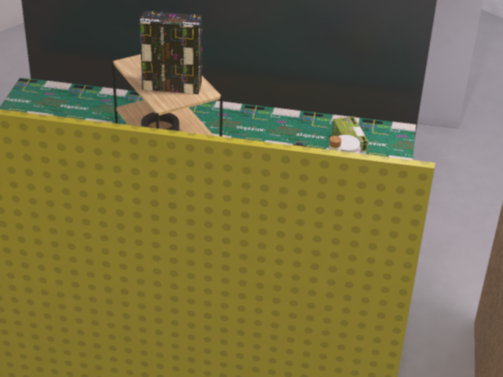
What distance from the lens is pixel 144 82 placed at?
2.675 m

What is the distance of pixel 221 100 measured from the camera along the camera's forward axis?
2.681m

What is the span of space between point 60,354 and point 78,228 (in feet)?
1.516

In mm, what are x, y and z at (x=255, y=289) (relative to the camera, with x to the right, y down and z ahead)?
(10, 244, 2432)

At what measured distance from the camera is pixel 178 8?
10.460 feet

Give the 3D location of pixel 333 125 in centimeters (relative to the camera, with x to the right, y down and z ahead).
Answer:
(24.9, -19.2, 304.7)

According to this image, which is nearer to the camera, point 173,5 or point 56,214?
point 56,214

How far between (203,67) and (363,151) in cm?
65.4

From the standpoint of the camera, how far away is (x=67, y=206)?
2.374 metres

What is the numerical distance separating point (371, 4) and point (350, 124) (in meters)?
0.379

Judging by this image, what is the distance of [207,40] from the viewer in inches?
127.59

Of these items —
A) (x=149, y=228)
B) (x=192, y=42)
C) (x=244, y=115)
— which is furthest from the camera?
(x=244, y=115)

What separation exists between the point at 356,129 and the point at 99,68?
0.931 m

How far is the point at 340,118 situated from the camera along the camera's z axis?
9.987ft

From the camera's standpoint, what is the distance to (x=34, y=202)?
2.382 metres

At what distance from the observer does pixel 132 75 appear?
9.015 feet

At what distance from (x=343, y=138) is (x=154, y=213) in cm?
71.8

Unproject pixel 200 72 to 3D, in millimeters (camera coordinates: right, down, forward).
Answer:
(-135, -309, 2681)

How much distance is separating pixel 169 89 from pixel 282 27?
0.630 metres

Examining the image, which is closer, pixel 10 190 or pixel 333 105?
pixel 10 190

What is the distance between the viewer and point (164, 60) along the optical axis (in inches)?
103.42

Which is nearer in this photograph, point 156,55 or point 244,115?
point 156,55

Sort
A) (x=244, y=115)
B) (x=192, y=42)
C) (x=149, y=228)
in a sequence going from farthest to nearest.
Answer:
1. (x=244, y=115)
2. (x=192, y=42)
3. (x=149, y=228)
